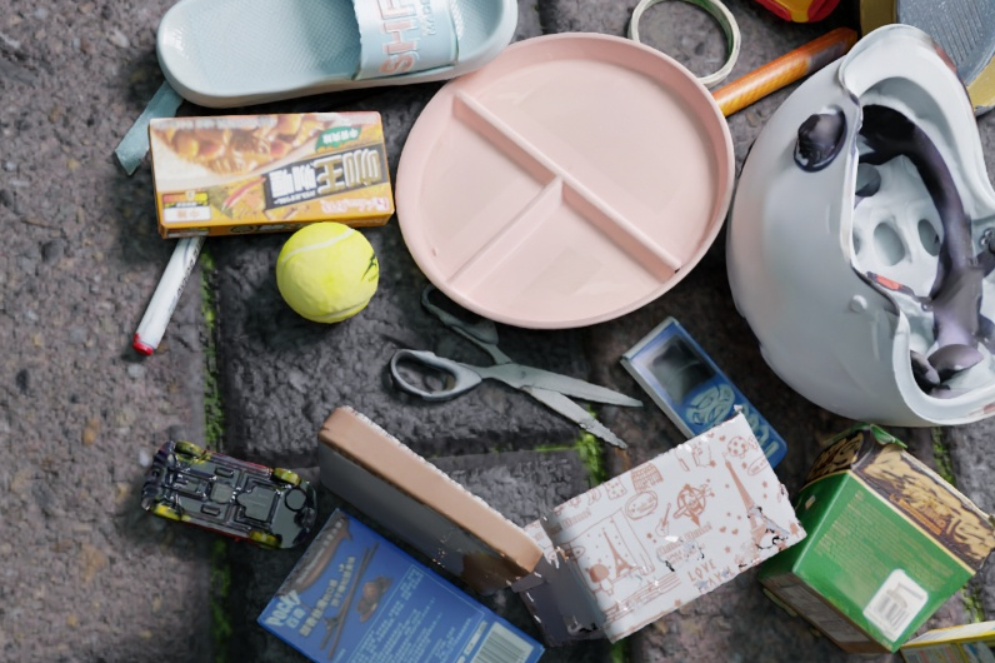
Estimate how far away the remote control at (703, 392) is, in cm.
78.5
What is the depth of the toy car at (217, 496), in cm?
71.1
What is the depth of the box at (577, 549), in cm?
66.5
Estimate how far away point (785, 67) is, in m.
0.863
